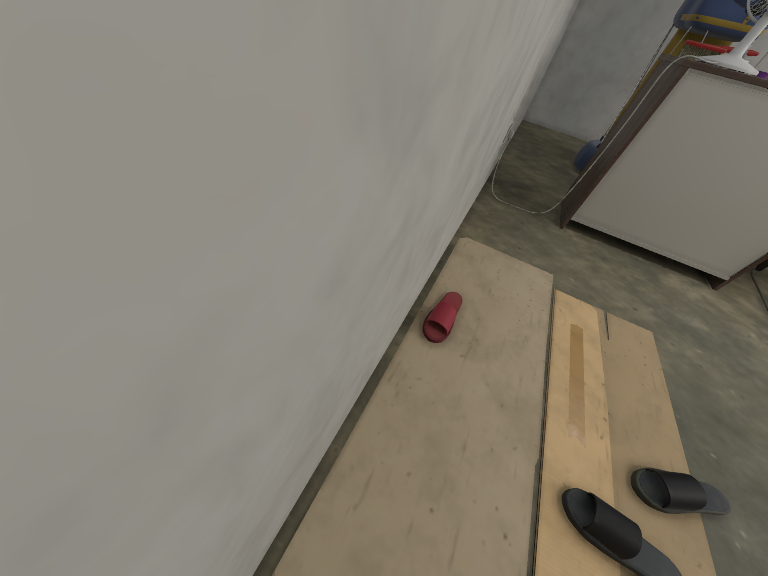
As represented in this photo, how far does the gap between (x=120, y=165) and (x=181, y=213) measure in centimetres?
1.9

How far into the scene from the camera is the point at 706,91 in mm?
1085

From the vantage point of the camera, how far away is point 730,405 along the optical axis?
3.175 ft

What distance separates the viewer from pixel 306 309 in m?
0.191

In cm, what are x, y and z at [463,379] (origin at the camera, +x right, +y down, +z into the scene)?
(24.4, 28.1, 85.0)

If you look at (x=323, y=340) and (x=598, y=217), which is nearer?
(x=323, y=340)

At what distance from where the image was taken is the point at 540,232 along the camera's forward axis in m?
1.545

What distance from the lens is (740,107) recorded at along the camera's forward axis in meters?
1.071

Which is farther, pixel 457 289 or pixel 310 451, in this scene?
pixel 457 289

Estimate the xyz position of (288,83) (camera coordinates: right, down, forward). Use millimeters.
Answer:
(-32, -70, 94)

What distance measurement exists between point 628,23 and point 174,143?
4032 mm

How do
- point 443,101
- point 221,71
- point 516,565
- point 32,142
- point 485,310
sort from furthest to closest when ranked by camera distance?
point 485,310, point 516,565, point 443,101, point 221,71, point 32,142

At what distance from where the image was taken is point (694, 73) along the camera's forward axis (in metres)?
1.070

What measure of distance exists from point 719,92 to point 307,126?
1.781 metres

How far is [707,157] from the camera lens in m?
1.190

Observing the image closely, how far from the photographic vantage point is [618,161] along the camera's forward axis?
1.328 metres

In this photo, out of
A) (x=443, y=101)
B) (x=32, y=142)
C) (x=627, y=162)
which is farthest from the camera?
(x=627, y=162)

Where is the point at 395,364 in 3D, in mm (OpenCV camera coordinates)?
(35, 233, 844)

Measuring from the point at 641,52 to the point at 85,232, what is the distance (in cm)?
408.7

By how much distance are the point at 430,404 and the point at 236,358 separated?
732 mm

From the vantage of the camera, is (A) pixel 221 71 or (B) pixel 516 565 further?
(B) pixel 516 565

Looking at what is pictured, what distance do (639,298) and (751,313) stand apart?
2.095 feet

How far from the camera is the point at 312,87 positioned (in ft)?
0.343
